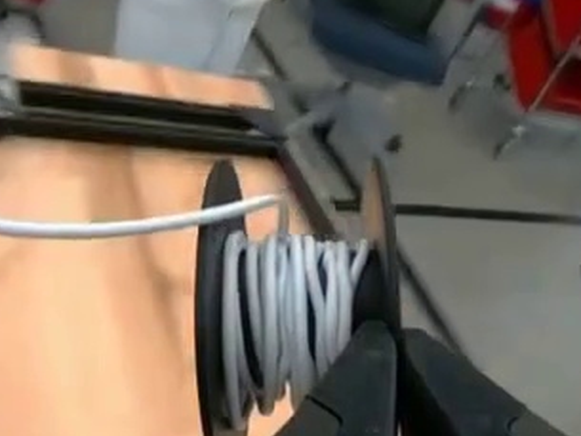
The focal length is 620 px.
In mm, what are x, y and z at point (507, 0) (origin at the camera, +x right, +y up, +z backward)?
(761, 757, -2133)

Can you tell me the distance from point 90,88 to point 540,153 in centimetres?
305.7

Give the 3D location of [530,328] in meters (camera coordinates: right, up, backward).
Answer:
(0.830, -0.382, -2.060)

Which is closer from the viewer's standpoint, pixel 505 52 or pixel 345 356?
pixel 345 356

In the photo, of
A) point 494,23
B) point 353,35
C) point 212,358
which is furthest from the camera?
point 494,23

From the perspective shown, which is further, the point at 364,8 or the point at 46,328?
the point at 364,8

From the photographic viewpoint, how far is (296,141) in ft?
2.538

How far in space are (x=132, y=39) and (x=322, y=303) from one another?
1802 mm

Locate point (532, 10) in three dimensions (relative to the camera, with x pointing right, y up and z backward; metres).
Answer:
(1.220, 1.044, -3.060)

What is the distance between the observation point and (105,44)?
93.24 inches

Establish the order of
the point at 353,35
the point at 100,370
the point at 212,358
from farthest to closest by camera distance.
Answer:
1. the point at 353,35
2. the point at 100,370
3. the point at 212,358

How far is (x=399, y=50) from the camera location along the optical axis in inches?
81.13

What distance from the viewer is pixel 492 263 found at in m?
2.277

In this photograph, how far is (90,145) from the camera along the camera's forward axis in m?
0.648

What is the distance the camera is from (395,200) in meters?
2.367

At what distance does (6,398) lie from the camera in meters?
0.411

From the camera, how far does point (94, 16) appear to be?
8.240ft

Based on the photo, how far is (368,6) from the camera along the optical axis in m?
2.269

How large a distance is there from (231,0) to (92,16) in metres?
1.029

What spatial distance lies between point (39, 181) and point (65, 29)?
197.9 centimetres

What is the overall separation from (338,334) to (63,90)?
2.079 ft

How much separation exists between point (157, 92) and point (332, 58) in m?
1.430

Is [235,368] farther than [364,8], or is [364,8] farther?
[364,8]
